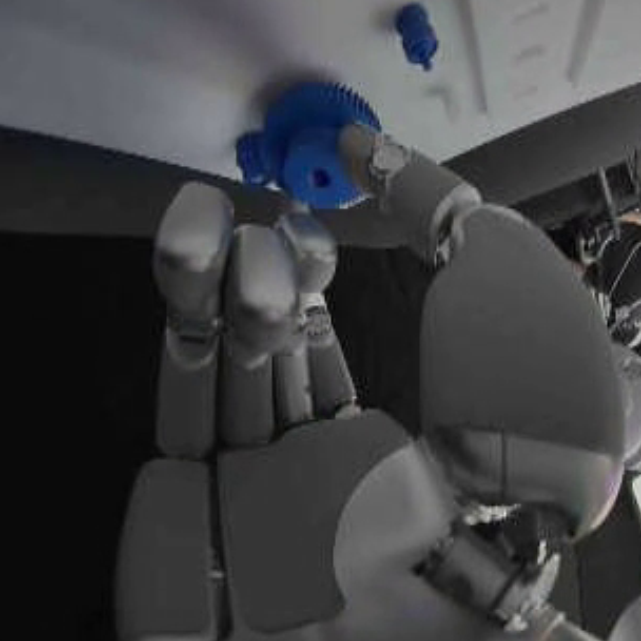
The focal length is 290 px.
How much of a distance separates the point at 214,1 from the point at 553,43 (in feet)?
0.507

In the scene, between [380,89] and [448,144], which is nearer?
[380,89]

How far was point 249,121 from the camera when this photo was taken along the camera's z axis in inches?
4.99

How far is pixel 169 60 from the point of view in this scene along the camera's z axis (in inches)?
3.11

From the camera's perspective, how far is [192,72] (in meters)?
0.088

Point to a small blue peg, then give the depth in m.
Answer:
(418,36), 0.074 m

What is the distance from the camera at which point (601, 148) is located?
238 millimetres

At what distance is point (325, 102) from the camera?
0.340 ft

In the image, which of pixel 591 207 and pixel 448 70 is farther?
pixel 591 207

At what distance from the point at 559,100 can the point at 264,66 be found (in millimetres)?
207

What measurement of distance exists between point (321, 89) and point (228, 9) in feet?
0.155

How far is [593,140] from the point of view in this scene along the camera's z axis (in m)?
0.213

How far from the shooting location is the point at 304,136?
106mm

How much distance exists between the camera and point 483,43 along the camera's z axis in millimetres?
83

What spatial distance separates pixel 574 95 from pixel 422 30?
0.165 meters

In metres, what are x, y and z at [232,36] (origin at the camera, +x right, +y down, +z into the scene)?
(-0.034, -0.078, 0.077)

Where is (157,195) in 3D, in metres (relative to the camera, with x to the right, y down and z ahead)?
(-0.121, -0.067, 0.181)

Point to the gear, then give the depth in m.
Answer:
[306,146], 0.106 m

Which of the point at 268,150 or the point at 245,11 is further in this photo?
the point at 268,150
